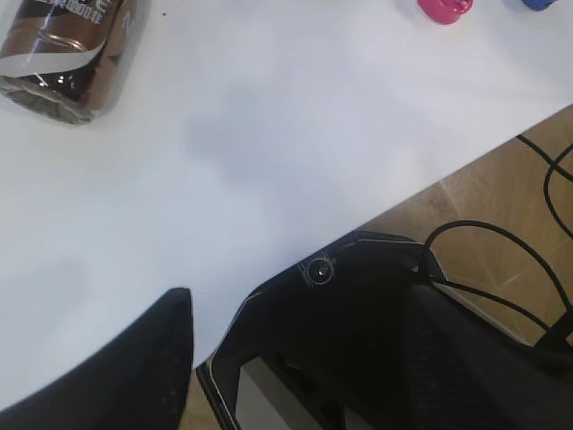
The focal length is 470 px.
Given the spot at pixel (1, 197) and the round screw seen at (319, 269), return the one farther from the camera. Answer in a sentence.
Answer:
When the spot at pixel (1, 197) and the round screw seen at (319, 269) are compared by camera distance, the farther is the round screw seen at (319, 269).
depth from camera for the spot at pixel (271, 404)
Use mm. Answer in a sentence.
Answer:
From where the picture was taken, the spot at pixel (271, 404) is about 722 mm away.
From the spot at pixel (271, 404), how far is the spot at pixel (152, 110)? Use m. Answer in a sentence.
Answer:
As the crow flies, the spot at pixel (271, 404) to the spot at pixel (152, 110) is 0.541 m.
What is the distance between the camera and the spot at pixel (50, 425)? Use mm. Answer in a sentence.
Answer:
Measured from the camera, the spot at pixel (50, 425) is 65 mm away.
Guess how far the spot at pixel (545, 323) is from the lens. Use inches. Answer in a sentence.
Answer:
The z-distance from the camera to the spot at pixel (545, 323) is 48.0 in.
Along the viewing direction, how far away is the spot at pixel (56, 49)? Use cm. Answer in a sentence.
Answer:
In camera coordinates, the spot at pixel (56, 49) has a depth of 25.1 cm.
